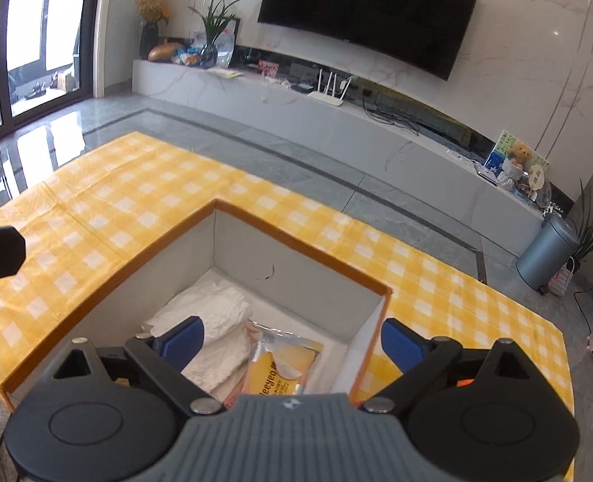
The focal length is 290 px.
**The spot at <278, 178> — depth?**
1.3 meters.

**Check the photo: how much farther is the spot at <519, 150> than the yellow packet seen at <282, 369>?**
1.0 meters.

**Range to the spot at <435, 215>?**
1.4 meters.

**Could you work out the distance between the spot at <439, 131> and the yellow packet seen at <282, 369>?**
1.7 meters.

